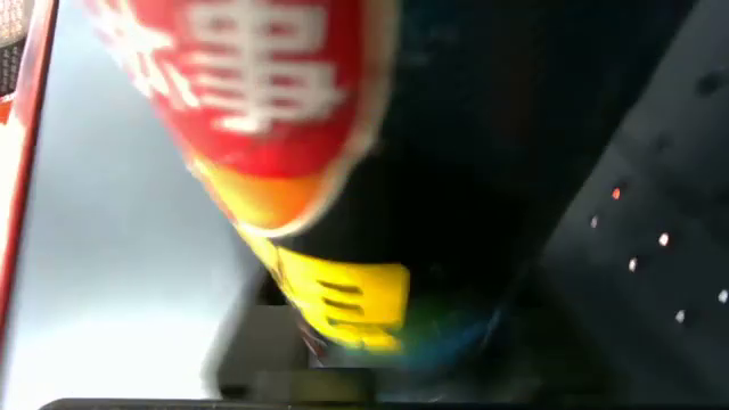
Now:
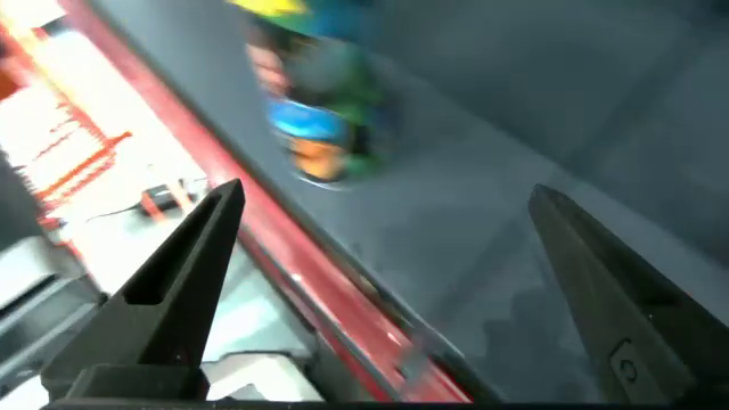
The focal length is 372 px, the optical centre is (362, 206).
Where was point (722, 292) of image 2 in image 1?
out of view
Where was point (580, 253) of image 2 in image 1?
on the gripper
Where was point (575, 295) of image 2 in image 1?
on the gripper
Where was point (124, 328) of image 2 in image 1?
on the gripper
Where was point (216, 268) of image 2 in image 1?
on the gripper
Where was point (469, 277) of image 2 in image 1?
out of view
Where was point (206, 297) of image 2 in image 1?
on the gripper
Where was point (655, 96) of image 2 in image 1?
out of view
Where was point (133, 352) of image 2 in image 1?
on the gripper
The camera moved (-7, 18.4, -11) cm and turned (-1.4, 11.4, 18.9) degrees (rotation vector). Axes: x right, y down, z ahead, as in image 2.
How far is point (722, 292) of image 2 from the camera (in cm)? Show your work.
Same point in image 1: out of view, so can't triangulate
Depth ≈ 18.2 cm
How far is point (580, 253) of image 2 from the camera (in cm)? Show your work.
Same point in image 1: it moves with the camera, so can't triangulate
Depth ≈ 9.3 cm
